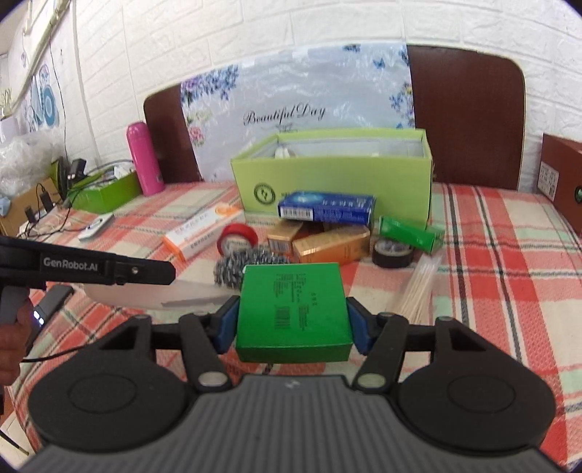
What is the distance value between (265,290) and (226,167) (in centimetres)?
50.3

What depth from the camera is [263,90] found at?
45.8cm

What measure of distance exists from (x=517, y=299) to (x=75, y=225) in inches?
34.07

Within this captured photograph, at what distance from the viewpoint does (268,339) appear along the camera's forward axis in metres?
0.114

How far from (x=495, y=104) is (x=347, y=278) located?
0.384 meters

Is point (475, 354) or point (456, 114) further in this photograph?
point (456, 114)

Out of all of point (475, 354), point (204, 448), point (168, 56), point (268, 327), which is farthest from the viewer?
point (168, 56)

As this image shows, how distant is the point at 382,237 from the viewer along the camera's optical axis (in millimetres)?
283

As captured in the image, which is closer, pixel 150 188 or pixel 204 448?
pixel 204 448

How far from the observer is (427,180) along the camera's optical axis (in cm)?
28.2

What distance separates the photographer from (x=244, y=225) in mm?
307

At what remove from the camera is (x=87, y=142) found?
78.6 cm

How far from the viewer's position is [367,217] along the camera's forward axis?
283mm

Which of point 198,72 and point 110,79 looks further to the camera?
point 110,79

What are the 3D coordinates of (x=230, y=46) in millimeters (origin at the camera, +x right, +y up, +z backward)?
(-127, 390, -450)

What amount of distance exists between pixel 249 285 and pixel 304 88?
1.353 feet

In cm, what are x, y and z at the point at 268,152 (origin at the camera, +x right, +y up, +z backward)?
(-4.1, 15.0, -47.2)

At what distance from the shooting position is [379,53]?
35.0 cm

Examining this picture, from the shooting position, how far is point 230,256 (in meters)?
0.264

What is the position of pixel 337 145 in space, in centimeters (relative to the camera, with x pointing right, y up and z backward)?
(8.2, 15.9, -45.6)

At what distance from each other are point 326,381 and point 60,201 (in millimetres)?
1176

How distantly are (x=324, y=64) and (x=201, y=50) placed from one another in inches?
11.45

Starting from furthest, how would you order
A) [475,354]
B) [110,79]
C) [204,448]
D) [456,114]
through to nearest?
[110,79], [456,114], [475,354], [204,448]
